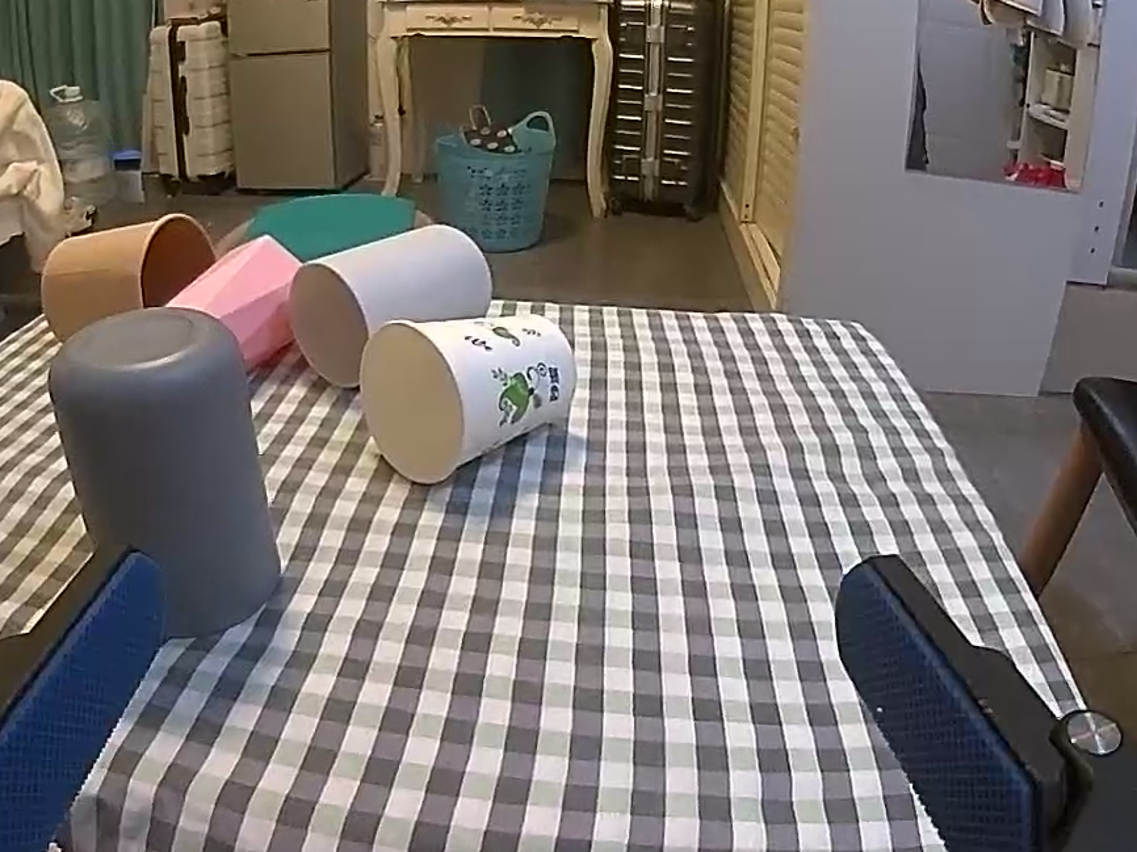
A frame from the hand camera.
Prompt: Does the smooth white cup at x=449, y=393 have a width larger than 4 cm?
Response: yes

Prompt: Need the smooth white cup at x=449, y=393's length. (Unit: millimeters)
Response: around 98 mm

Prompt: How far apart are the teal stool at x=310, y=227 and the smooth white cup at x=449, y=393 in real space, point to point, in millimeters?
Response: around 588 mm

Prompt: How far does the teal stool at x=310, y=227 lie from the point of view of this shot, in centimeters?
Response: around 86.4 cm

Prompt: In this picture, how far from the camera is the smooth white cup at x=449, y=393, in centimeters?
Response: around 32.3 cm

